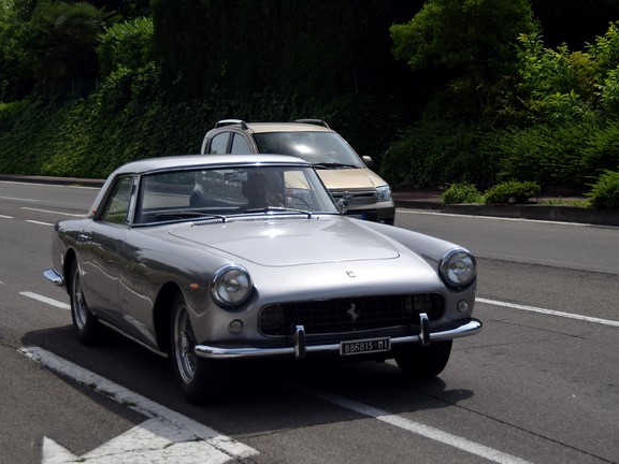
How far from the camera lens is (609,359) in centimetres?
786

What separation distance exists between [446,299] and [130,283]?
6.88ft

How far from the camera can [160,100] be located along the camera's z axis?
42854mm

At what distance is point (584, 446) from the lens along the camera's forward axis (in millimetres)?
5744

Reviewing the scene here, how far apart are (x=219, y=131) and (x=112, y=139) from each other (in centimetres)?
2814

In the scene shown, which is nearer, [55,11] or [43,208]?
[43,208]

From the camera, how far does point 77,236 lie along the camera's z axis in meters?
8.89

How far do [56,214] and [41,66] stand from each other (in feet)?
93.2

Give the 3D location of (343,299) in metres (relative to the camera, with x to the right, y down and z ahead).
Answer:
(0.19, 0.38, 6.53)

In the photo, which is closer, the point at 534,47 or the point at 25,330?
the point at 25,330

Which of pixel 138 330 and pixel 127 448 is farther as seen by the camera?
pixel 138 330

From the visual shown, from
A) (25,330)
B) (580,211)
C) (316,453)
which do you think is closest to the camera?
(316,453)

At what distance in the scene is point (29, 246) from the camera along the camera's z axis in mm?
17468

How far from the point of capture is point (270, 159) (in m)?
8.41

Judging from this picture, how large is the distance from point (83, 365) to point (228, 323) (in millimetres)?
2164

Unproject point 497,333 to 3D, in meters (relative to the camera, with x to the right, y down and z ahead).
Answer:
(1.48, 0.80, 9.04)

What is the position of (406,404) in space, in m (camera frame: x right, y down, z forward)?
(0.57, 1.01, 6.68)

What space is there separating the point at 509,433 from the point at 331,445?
0.96 metres

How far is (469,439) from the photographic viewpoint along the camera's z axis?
5.89m

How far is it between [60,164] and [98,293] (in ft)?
130

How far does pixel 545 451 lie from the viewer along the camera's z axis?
5649 millimetres

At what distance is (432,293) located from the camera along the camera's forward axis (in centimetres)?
679

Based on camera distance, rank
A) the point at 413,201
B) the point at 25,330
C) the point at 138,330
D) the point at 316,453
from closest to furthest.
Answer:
the point at 316,453, the point at 138,330, the point at 25,330, the point at 413,201
